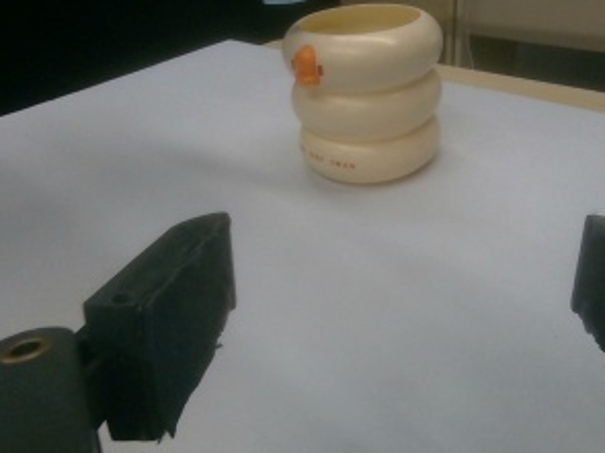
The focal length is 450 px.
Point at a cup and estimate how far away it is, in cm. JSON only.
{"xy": [370, 95], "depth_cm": 26.9}
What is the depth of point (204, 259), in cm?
7.9
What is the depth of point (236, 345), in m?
0.208
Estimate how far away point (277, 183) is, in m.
0.320
